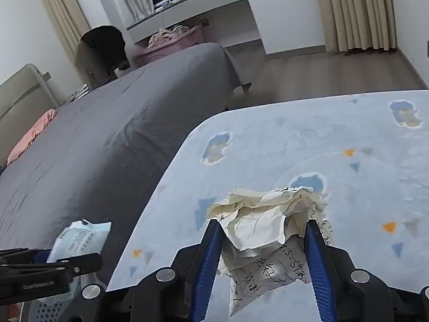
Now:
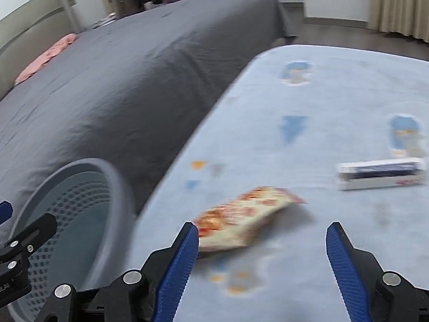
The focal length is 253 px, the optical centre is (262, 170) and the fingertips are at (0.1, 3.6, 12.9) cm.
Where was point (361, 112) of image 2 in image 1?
[265, 182]
